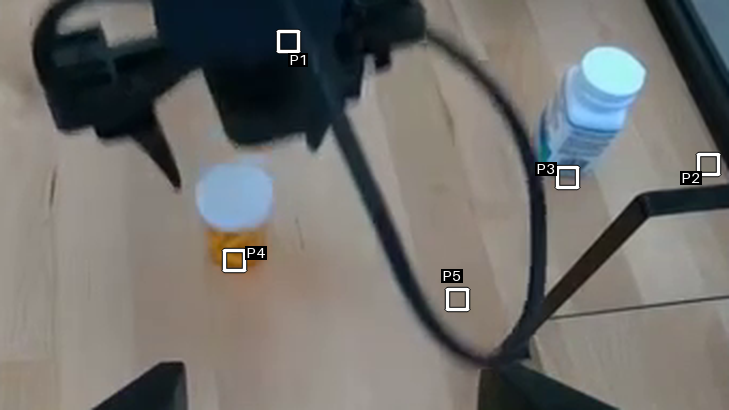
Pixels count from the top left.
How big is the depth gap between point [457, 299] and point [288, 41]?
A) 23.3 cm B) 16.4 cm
A) 23.3 cm
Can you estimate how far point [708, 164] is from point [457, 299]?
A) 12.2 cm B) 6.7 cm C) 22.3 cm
C) 22.3 cm
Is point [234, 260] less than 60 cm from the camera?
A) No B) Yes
B) Yes
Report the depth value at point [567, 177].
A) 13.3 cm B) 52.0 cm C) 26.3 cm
B) 52.0 cm
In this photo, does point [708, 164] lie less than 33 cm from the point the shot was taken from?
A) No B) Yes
A) No
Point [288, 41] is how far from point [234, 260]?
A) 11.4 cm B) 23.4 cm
B) 23.4 cm
